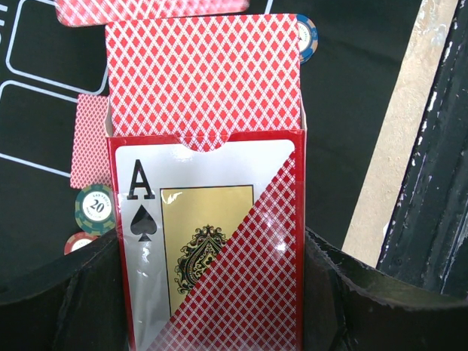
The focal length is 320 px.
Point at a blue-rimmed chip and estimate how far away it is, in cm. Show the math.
Position in the image: (308, 34)
Opposite edges: (306, 17), (309, 57)
Size in pixels = √((309 - 306)² + (57 - 17)²) = 40 px
True size ≈ 3.6 cm
Depth = focal length × true size / size in pixels = 320 × 3.6 / 40 = 28.8 cm
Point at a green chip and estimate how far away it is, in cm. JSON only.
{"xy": [93, 203], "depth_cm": 28.3}
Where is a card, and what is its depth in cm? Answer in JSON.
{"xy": [191, 190], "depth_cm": 10.5}
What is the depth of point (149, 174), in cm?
10.5
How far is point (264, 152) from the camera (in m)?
0.104
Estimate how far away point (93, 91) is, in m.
0.295
